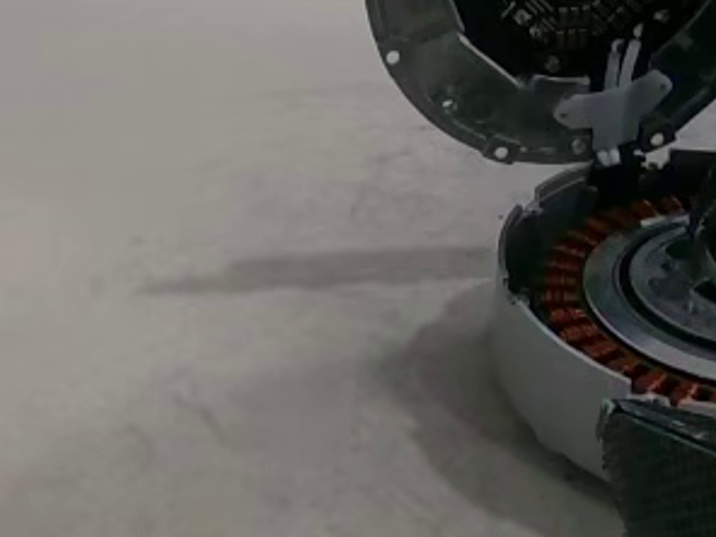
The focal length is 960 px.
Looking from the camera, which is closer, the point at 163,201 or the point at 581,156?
the point at 581,156

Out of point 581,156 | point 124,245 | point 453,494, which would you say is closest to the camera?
point 453,494

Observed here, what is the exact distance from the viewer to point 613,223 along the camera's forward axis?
0.206 m

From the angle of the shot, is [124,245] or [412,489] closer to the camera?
[412,489]

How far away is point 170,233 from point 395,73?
0.078 m

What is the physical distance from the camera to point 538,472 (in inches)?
7.02

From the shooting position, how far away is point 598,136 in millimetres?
204

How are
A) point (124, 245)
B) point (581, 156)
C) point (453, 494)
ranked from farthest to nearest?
point (124, 245), point (581, 156), point (453, 494)

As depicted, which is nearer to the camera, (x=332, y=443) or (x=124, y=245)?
(x=332, y=443)

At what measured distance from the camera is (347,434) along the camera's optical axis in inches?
7.37

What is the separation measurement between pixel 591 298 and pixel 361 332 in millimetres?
52

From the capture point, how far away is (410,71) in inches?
7.97

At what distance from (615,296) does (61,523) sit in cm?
11.0

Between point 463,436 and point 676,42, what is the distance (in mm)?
84

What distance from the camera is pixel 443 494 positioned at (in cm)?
17.4

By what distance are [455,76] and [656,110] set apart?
3.9 cm

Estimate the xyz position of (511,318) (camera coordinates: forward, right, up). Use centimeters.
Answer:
(18.4, 2.8, -1.0)

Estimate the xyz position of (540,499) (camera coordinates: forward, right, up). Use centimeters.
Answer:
(17.3, 3.2, -4.1)

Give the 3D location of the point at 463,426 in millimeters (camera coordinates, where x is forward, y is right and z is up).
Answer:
(188, 20, -31)

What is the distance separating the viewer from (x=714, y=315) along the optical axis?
17.6 centimetres

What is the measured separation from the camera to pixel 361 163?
0.277m

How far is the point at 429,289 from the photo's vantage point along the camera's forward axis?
0.226 meters

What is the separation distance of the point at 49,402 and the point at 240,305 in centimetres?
5.1
